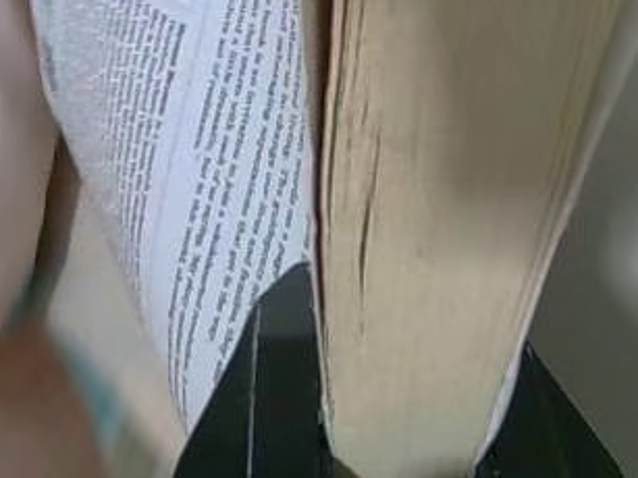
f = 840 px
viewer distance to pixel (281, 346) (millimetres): 82
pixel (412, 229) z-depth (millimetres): 65
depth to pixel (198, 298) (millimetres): 135
